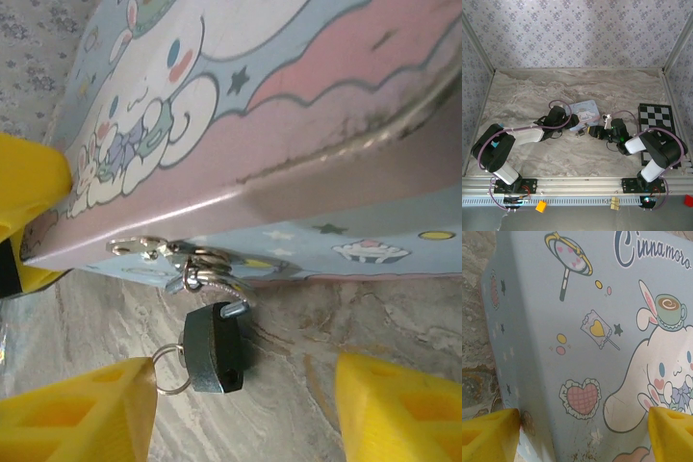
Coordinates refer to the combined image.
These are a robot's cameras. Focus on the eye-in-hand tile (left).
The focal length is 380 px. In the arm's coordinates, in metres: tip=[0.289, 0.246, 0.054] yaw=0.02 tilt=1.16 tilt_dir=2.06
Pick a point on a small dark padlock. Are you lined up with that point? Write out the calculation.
Small dark padlock: at (213, 346)
Spot straight below the gripper: (335, 385)
Error right in the image ≈ -0.034 m
Error up in the image ≈ 0.016 m
Image right, in the arm's axes = (cos(yaw), sin(yaw)) = (cos(0.02), sin(0.02)) = (1.000, 0.020)
Image up, in the arm's axes = (-sin(yaw), cos(yaw)) = (-0.020, 1.000)
Move = error right × image right + error up × image up = -0.034 × (1.000, 0.020) + 0.016 × (-0.020, 1.000) = (-0.034, 0.015) m
Goal = tip + move = (0.289, 0.246) + (-0.034, 0.015) = (0.255, 0.261) m
Distance to move = √((-0.034)² + 0.015²) = 0.037 m
Lined up (within 0.02 m)? 0.037 ≥ 0.02, so no
